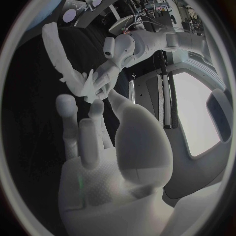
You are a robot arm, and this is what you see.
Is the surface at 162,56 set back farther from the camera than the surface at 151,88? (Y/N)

N

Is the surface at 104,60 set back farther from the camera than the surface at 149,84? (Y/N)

N

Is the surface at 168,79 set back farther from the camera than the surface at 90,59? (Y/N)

N

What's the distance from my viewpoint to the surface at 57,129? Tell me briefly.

The z-distance from the camera to the surface at 57,129 is 37.9 cm.

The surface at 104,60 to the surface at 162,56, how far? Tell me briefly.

The distance from the surface at 104,60 to the surface at 162,56 is 108.2 cm.

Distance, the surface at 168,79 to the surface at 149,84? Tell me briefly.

The 3D distance between the surface at 168,79 and the surface at 149,84 comes to 165.7 cm.

